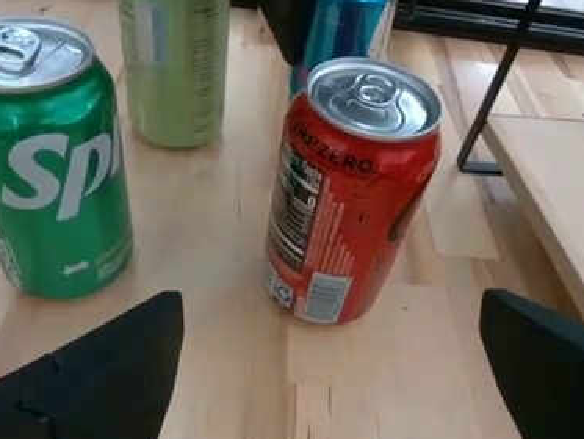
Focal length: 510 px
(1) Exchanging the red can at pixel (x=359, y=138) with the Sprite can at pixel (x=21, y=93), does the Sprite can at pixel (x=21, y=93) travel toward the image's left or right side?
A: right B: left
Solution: A: right
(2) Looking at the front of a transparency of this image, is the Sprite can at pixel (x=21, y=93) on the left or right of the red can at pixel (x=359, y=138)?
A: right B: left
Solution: B: left
